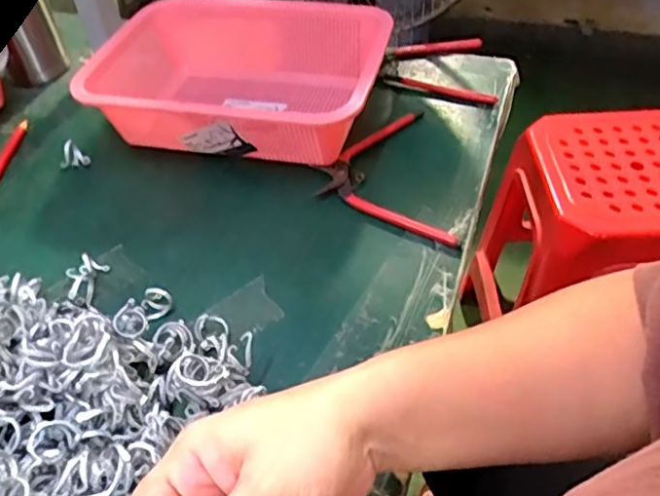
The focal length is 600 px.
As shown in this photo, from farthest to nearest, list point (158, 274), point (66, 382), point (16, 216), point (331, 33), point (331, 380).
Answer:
1. point (331, 33)
2. point (16, 216)
3. point (158, 274)
4. point (66, 382)
5. point (331, 380)

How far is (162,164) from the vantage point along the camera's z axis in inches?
21.82

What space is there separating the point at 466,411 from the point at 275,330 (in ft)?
0.57

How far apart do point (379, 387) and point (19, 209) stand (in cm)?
41.2

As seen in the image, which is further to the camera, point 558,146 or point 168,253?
point 558,146

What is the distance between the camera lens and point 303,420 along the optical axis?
0.25 m

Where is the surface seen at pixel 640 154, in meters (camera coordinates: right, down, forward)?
(0.482, -0.145, 0.928)

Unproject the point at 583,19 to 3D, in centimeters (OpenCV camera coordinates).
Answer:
(85.8, -77.1, 201.6)

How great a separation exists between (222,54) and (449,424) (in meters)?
0.48

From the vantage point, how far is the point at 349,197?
501 millimetres

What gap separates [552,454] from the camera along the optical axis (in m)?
0.31

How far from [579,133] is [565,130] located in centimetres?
2.5

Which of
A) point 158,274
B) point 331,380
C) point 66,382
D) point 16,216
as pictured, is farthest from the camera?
point 16,216

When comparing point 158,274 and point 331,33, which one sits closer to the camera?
point 158,274

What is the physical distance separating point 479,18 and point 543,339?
203.0 cm

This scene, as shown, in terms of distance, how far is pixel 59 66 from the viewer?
0.68m

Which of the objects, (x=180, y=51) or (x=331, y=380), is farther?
(x=180, y=51)

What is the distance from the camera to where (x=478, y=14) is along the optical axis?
2071 millimetres

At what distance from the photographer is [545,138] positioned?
0.94 m

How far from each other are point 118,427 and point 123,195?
0.24 meters

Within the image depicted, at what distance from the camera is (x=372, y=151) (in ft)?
1.77

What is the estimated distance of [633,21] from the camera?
2.02 m

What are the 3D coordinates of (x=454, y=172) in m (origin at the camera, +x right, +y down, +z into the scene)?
(0.111, -0.067, 0.531)
